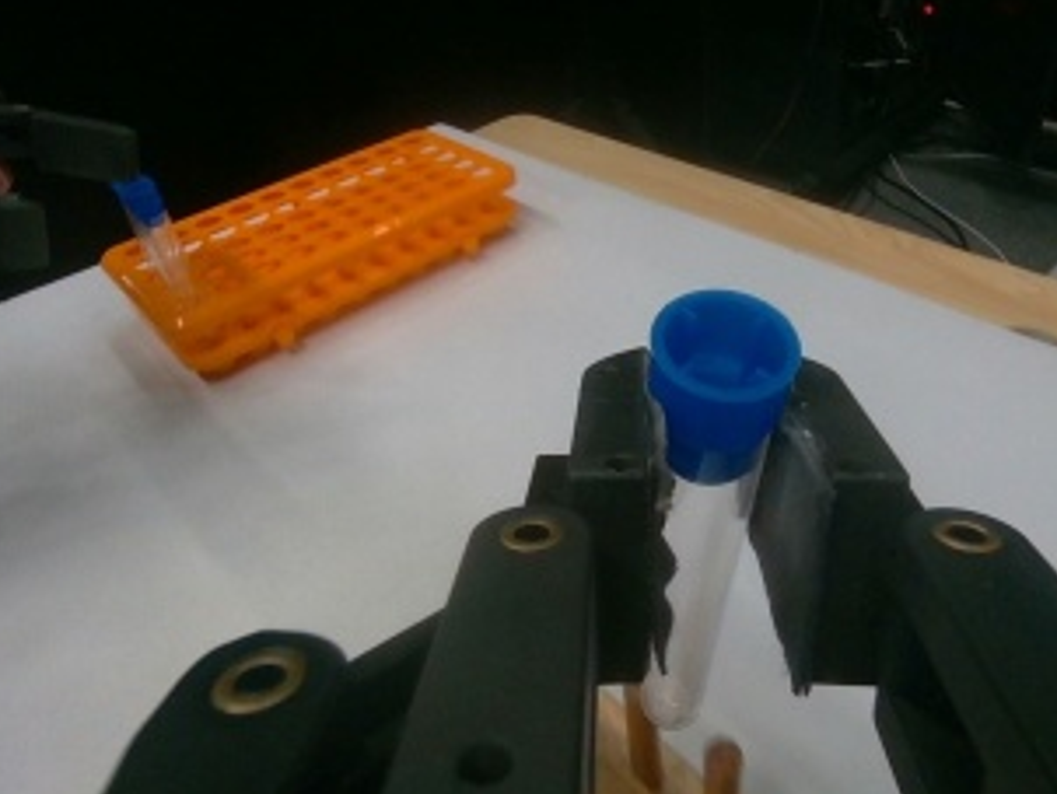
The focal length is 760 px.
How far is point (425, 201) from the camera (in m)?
0.498
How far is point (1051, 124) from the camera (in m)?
1.913
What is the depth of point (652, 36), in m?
1.629
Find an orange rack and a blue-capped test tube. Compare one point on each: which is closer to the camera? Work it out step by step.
Orange rack: pixel (316, 243), depth ≈ 46.0 cm
Blue-capped test tube: pixel (726, 341), depth ≈ 8.8 cm
Compare the depths: 8.8 < 46.0
Closer to the camera: blue-capped test tube
